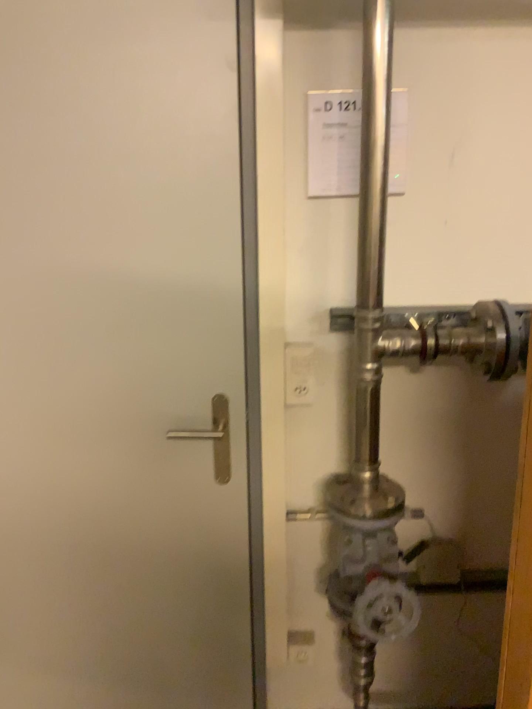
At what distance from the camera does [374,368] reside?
3.74ft

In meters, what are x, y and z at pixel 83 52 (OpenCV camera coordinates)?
(-0.38, -0.61, 1.22)

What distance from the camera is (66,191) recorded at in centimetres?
129

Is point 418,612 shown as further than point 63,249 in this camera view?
Yes

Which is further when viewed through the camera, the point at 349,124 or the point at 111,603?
the point at 111,603

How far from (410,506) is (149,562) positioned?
2.23 ft

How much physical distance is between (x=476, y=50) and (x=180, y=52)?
24.3 inches

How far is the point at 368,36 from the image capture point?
1.09 metres

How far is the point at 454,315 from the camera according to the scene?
3.99ft

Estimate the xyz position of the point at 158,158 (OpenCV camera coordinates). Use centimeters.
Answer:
(-23, -41, 127)

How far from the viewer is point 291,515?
1.50 meters

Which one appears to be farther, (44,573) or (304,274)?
(44,573)

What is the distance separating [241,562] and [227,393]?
1.51ft

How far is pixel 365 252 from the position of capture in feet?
3.69

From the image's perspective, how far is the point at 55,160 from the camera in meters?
1.27

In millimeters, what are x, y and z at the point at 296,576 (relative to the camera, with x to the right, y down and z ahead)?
(83, 604, 1556)

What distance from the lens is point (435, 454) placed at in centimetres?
147

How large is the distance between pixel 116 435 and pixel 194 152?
683 mm

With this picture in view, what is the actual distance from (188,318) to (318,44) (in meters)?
0.65

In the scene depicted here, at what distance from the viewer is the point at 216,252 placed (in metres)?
1.33

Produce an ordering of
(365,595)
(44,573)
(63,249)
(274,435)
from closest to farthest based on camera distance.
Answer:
1. (365,595)
2. (63,249)
3. (274,435)
4. (44,573)

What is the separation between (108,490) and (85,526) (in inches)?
4.6

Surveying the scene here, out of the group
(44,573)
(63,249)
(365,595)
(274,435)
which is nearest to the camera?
(365,595)
